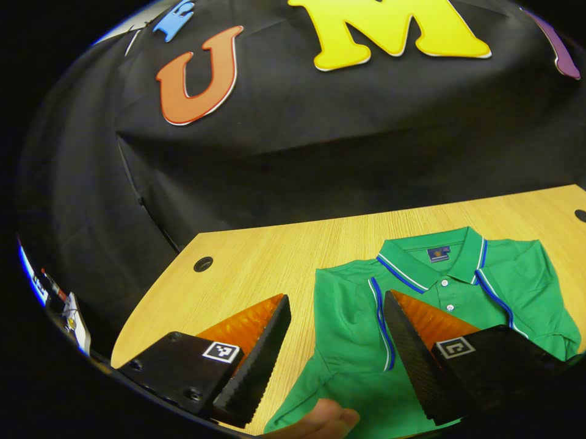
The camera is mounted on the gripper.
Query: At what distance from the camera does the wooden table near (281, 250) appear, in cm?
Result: 38.6 cm, roughly.
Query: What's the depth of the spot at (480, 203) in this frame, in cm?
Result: 30.0 cm.
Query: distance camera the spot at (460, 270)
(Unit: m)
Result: Estimated at 0.185 m.
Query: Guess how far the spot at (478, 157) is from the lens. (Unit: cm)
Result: That's 24.3 cm.
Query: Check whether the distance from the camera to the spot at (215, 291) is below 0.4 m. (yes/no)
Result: yes
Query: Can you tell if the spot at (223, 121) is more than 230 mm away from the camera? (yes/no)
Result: yes
